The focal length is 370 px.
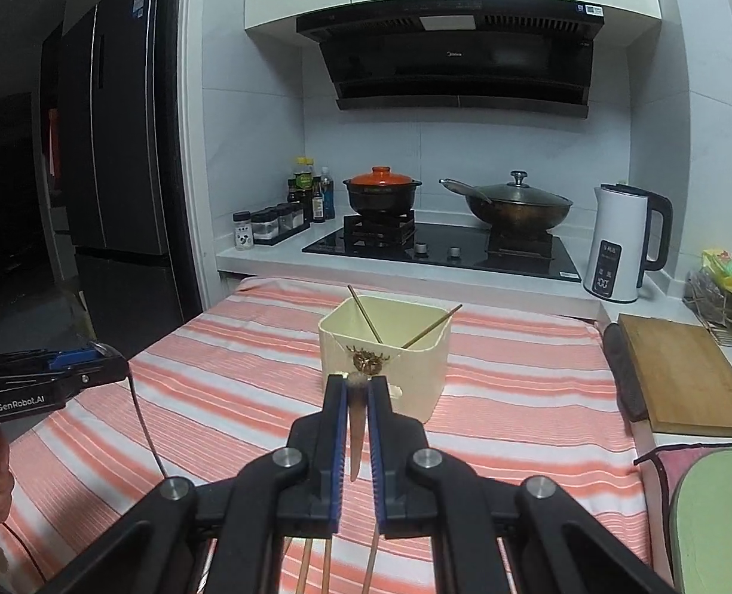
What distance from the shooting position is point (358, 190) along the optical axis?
1.064 m

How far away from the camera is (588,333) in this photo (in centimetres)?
65.7

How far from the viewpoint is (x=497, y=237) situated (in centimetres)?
98.9

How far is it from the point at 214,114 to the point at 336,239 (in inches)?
21.38

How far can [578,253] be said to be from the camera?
97.2 cm

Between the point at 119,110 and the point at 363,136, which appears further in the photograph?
the point at 363,136

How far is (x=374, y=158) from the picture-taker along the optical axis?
134.0cm

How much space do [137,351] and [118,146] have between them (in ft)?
2.831

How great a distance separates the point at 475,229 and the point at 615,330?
0.731 metres

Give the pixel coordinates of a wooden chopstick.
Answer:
(354,439)

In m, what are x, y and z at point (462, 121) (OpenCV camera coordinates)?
(0.348, -0.621, 1.167)

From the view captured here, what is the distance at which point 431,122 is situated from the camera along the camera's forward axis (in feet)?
3.969

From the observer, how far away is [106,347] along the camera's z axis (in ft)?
0.742

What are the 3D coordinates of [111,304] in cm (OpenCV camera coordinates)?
(-110.2, 3.9, 131.7)

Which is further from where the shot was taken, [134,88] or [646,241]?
[134,88]

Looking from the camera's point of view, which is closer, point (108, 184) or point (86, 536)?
point (86, 536)

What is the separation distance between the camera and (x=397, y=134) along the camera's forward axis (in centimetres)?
127.1

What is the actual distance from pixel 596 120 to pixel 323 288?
1.085m
